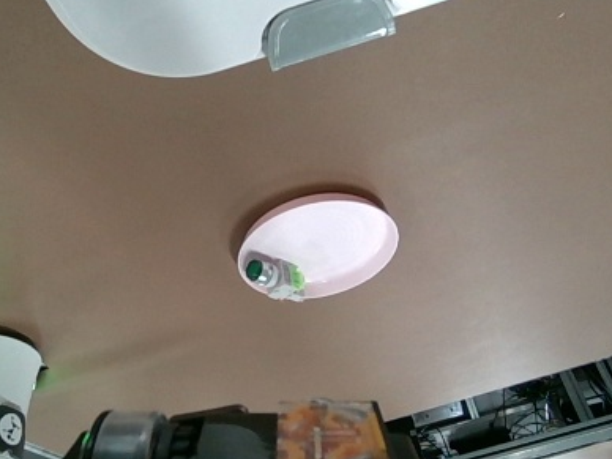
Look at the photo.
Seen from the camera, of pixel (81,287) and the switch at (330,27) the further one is pixel (81,287).
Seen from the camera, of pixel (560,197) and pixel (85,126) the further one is pixel (560,197).
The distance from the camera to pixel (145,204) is 0.592 metres.
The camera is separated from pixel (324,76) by 0.509 metres.
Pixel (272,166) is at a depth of 0.581 metres.
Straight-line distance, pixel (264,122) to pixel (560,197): 0.370 metres.
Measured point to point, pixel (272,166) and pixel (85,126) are 0.171 metres apart.
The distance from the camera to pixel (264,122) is 0.536 metres.
